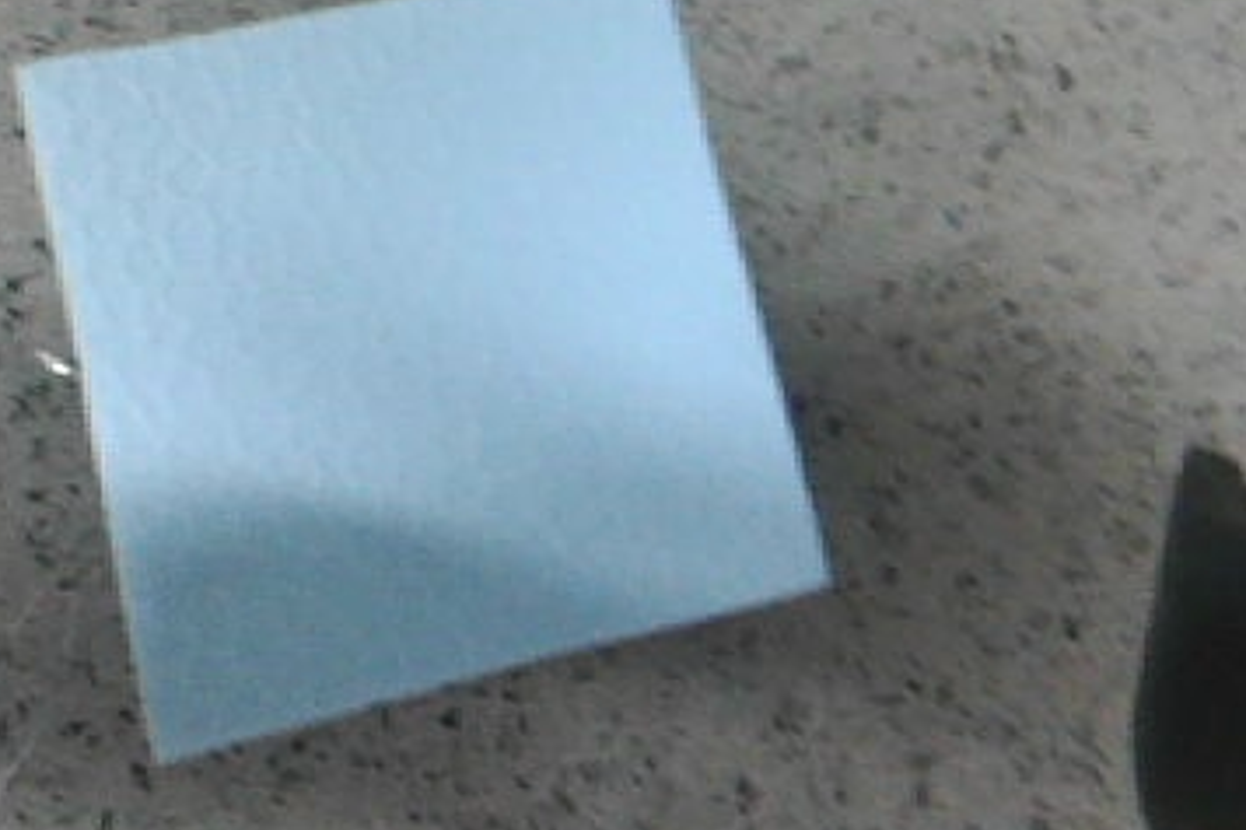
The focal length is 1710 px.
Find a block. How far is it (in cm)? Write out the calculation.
Location: (425, 365)
Opposite edges: (351, 9), (493, 670)
Apparent size = √((493 − 351)² + (670 − 9)²) = 676 px
Actual size ≈ 5.9 cm
Distance from the camera = focal length × actual size / apparent size = 1710 × 5.9 / 676 = 14.9 cm
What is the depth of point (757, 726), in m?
0.207
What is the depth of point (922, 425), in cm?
21.7
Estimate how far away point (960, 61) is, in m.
0.227
